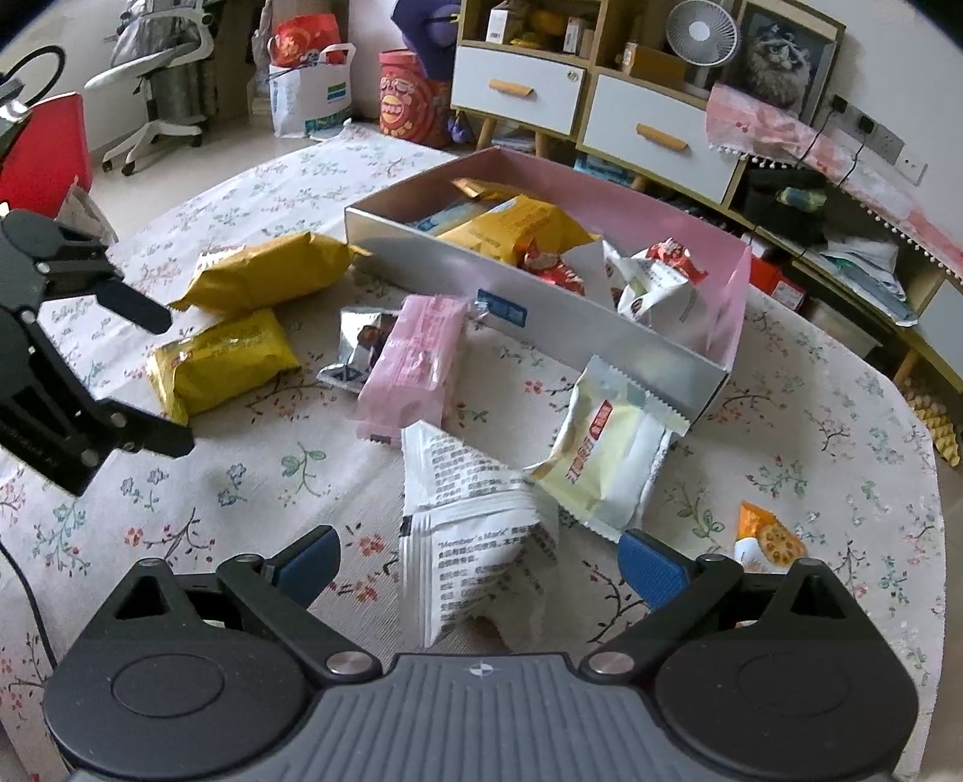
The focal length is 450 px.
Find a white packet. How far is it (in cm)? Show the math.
Location: (479, 530)
Opposite edges: (401, 534), (557, 538)
Span in the image = √((557 − 401)² + (538 − 534)²) = 156 px
Actual span ≈ 4.8 cm
Depth = focal length × actual span ÷ span in the image = 450 × 4.8 ÷ 156 = 13.8 cm
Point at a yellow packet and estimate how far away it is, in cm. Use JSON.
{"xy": [235, 357], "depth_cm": 20.1}
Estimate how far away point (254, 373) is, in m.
0.206
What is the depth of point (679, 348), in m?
0.199
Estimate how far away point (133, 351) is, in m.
0.225
